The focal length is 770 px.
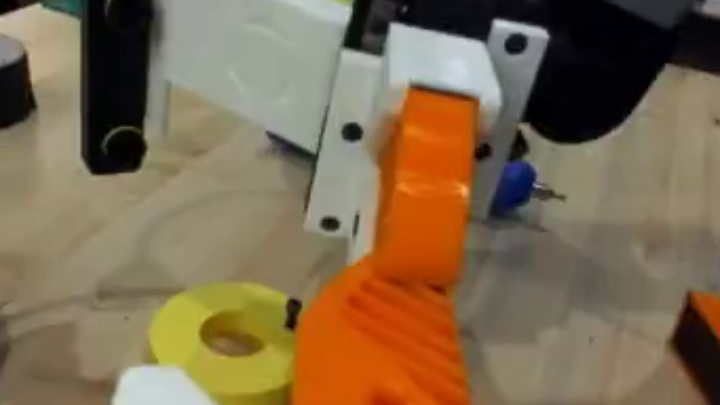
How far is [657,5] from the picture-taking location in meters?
0.345

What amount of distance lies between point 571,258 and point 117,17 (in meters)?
0.343

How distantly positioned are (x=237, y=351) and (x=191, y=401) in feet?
0.881

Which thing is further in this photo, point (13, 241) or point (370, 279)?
point (13, 241)

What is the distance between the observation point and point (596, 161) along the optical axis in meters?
0.674

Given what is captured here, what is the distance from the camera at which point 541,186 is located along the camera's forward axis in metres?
0.612

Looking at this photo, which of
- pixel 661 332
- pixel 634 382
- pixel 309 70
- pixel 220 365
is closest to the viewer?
pixel 309 70

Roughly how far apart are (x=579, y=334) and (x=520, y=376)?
6.2 cm

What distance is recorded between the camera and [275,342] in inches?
15.43

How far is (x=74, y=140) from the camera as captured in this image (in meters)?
0.578

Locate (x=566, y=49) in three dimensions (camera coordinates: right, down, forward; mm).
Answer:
(89, -66, 346)

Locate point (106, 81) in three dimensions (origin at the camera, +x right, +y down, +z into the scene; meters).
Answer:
(-0.110, -0.052, 0.335)

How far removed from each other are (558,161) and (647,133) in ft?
0.420

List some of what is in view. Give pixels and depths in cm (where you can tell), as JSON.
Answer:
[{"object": "screwdriver", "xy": [512, 188]}, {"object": "yellow disc", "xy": [229, 340], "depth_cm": 40.7}]

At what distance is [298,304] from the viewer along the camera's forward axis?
40.7cm

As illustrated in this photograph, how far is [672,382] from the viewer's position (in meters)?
0.435

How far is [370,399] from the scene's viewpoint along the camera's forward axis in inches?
6.39
